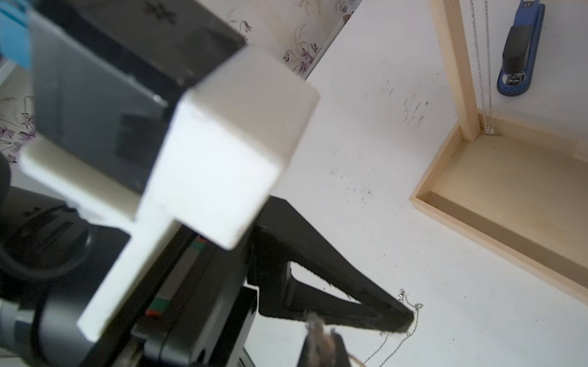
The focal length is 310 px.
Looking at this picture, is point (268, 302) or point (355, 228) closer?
point (268, 302)

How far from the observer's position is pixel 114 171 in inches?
2.45

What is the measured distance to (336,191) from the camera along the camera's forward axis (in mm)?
519

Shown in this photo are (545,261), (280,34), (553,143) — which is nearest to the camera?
(545,261)

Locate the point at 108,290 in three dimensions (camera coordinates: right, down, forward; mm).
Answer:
(-45, 25, 81)

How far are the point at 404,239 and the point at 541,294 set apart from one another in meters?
0.16

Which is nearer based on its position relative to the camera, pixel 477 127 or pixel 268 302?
pixel 268 302

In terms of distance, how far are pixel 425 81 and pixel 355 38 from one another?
0.21 metres

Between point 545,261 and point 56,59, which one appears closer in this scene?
point 56,59

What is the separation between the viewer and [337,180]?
52.7cm

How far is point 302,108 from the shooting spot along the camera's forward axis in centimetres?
6.2

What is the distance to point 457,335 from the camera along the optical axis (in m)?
0.35

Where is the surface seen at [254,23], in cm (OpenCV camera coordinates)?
(-8.0, -32.1, 66.0)

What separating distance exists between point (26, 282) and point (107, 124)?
0.09 metres

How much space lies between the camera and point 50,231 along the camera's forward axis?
0.12 metres

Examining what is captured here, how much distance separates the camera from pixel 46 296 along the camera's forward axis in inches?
4.48

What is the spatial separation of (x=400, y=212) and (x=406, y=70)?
10.06 inches

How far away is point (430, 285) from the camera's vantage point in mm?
384

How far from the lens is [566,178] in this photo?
34.1cm

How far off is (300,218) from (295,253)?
0.01m

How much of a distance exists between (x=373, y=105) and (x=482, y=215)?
0.26 metres

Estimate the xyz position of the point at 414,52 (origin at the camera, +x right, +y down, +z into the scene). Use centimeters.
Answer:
(22.3, -22.5, 54.5)

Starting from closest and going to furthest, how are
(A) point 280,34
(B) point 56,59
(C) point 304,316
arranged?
(B) point 56,59 < (C) point 304,316 < (A) point 280,34
